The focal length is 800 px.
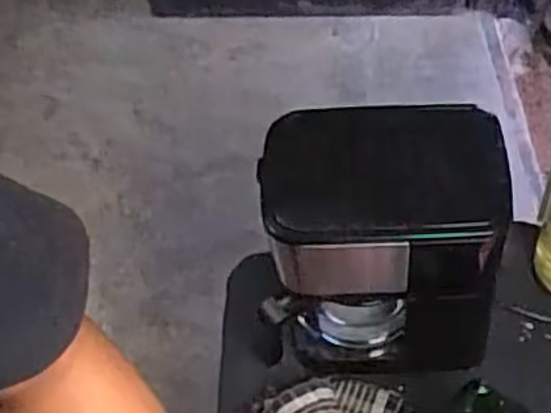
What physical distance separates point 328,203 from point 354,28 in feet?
5.535

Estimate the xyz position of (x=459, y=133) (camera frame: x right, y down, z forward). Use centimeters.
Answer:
(15.2, -6.0, 64.5)

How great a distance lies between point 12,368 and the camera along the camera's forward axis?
1.183 feet

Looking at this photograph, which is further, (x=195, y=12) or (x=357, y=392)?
(x=195, y=12)

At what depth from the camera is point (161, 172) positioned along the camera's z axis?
195.6 cm

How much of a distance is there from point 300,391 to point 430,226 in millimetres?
218

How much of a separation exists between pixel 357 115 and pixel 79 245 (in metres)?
0.335

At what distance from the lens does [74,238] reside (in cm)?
39.2

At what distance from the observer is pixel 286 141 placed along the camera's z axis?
65.2 cm

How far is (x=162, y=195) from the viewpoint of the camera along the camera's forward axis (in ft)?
6.294

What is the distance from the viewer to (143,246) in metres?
1.789

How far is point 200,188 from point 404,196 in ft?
4.462

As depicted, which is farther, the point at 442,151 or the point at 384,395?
the point at 384,395

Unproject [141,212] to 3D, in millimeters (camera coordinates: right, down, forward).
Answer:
(-301, 15, 1878)

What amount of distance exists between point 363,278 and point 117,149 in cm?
143.5

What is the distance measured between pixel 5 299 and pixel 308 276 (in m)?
0.329

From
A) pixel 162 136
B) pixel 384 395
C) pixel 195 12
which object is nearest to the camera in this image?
pixel 384 395

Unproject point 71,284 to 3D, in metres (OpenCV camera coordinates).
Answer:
(-0.094, 0.037, 0.388)

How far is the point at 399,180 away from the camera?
0.620 metres

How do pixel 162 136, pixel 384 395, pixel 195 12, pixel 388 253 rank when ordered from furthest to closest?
pixel 195 12 > pixel 162 136 > pixel 384 395 > pixel 388 253

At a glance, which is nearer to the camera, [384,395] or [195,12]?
[384,395]

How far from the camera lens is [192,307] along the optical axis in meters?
1.724

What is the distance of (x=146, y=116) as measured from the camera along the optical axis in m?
2.078
